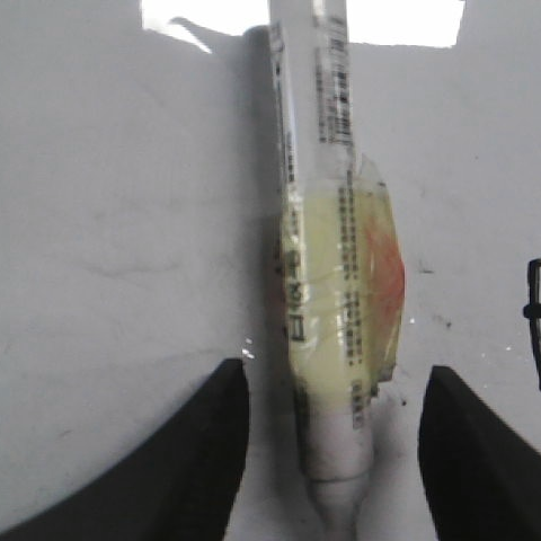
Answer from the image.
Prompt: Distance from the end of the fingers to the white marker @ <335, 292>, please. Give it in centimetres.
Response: Approx. 3.0 centimetres.

